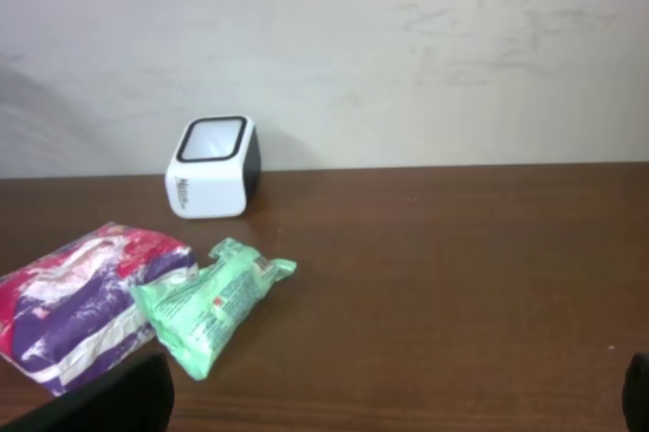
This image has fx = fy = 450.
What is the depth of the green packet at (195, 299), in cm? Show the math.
Physical size ~ 9.5 cm
Edges: (161, 341), (242, 244)
Size in pixels = sqrt((242 - 161)**2 + (341 - 244)**2) = 126 px
Distance = focal length * physical size / size in pixels = 450 * 9.5 / 126 = 33.9 cm
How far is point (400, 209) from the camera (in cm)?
53.1
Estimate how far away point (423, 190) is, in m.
0.573
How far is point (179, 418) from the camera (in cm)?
29.3
